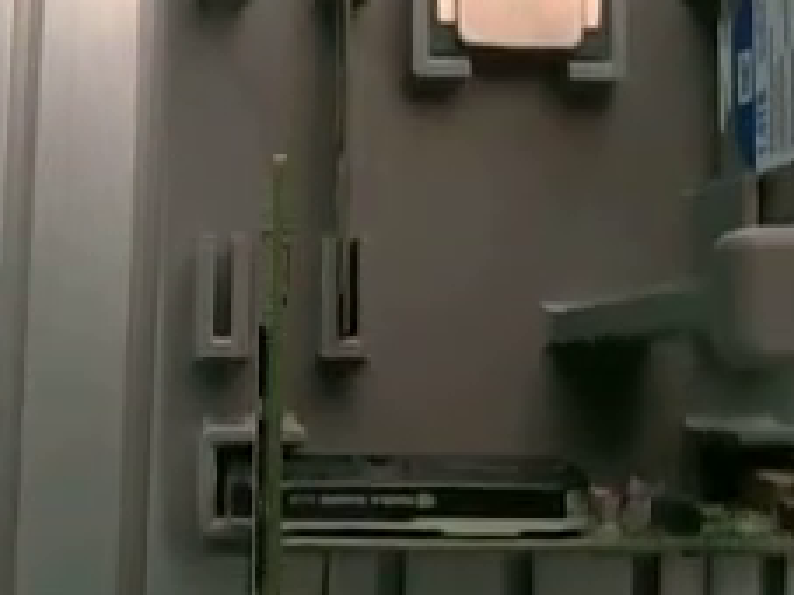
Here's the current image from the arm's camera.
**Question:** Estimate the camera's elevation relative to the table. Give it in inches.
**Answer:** About 16.7 in

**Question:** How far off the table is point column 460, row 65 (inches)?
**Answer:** About 0.8 in

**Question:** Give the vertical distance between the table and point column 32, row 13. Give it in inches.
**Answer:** About 0.0 in

